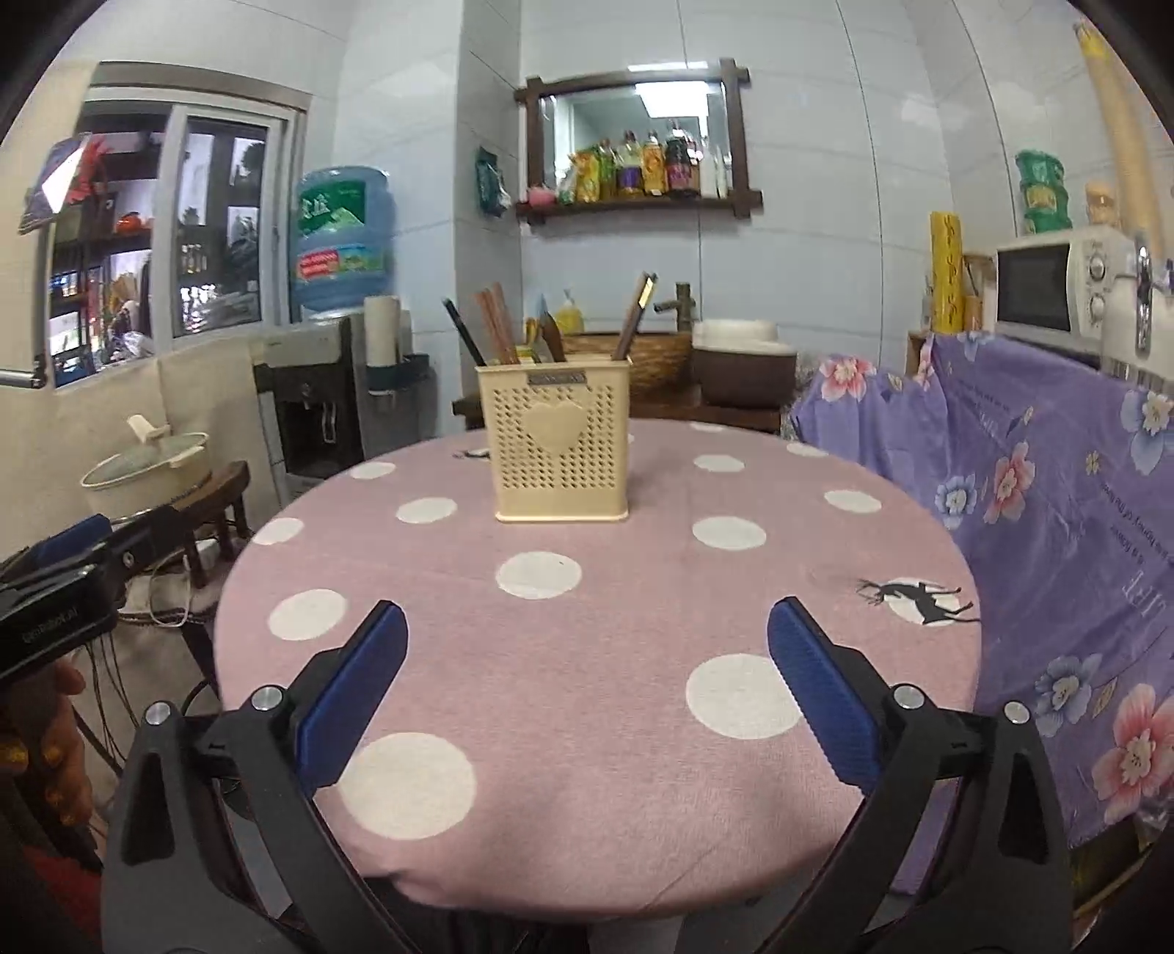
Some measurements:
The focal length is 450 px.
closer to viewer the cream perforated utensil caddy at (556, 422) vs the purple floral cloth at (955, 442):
cream perforated utensil caddy
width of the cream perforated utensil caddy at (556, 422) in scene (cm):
13.1
